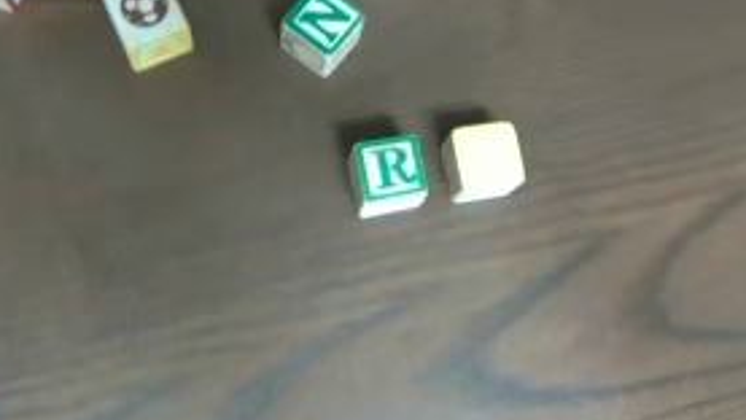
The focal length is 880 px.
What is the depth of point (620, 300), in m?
0.426
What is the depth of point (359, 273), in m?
0.409
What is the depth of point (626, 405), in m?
0.411
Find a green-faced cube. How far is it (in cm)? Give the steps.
Position in the image: (327, 20)
Opposite edges: (295, 8), (351, 50)
Apparent size = √((351 - 295)² + (50 - 8)²) = 70 px
True size ≈ 3.3 cm
Distance from the camera = focal length × true size / apparent size = 880 × 3.3 / 70 = 41.5 cm
